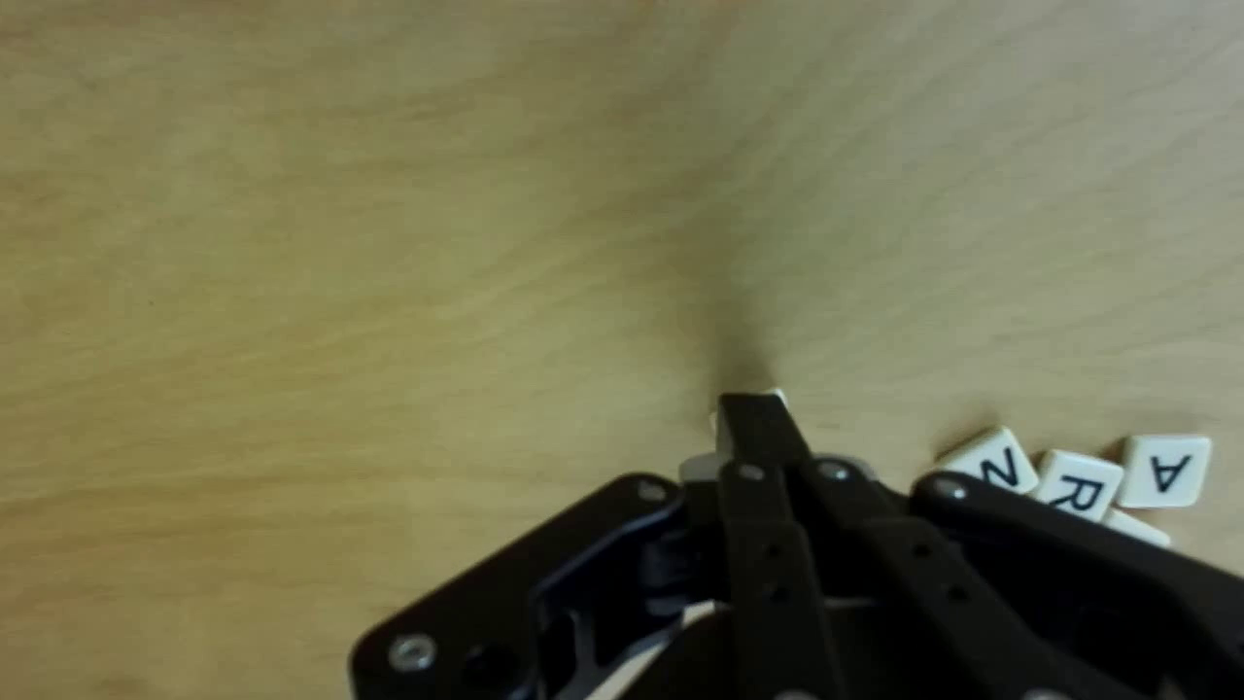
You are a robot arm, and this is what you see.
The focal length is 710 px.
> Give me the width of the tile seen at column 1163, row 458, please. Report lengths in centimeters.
1.8
